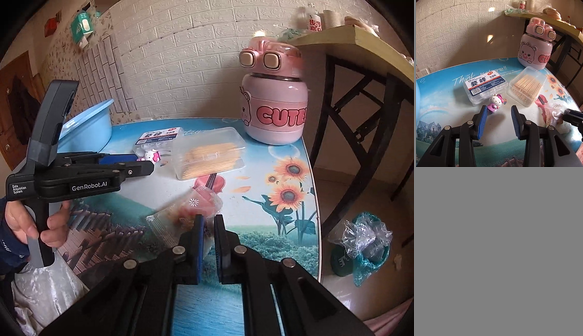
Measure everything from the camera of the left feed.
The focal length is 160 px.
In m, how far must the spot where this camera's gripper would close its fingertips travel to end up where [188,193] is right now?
0.054

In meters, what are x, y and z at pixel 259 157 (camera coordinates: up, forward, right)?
(0.028, 0.207, 0.071)

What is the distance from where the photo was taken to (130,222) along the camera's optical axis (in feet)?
0.507

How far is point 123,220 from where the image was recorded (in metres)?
0.158

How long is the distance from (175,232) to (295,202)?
0.403 feet

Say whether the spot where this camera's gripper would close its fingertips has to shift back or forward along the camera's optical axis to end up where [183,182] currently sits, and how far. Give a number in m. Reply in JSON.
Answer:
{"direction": "forward", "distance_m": 0.063}

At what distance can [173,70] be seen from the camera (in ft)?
2.164

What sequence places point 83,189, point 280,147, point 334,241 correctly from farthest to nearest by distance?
point 334,241
point 280,147
point 83,189

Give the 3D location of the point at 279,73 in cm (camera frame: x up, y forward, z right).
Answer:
(12.6, 14.6, 8.6)

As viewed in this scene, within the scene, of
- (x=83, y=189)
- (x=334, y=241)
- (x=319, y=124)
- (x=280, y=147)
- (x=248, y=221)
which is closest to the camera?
(x=83, y=189)

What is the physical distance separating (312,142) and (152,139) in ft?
2.622

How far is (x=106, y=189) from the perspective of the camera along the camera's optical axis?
118mm

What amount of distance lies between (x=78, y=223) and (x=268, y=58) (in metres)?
0.323

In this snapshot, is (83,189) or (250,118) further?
(250,118)

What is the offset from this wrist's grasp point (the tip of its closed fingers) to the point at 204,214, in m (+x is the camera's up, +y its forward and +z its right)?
(0.002, 0.016, -0.004)

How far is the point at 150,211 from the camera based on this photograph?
163mm

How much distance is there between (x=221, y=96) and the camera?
705mm

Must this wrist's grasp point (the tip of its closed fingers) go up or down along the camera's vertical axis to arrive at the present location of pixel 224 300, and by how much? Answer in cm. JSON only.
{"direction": "down", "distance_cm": 5.5}

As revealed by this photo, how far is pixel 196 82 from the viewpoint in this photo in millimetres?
681

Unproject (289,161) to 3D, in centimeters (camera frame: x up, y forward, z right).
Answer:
(2.1, 19.2, 10.9)

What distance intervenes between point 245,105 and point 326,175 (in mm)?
898

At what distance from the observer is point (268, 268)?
65mm

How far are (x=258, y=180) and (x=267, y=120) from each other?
0.084 meters

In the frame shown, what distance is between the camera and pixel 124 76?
29.08 inches

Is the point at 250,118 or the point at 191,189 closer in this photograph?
the point at 191,189

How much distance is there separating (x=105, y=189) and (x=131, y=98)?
39.18 inches
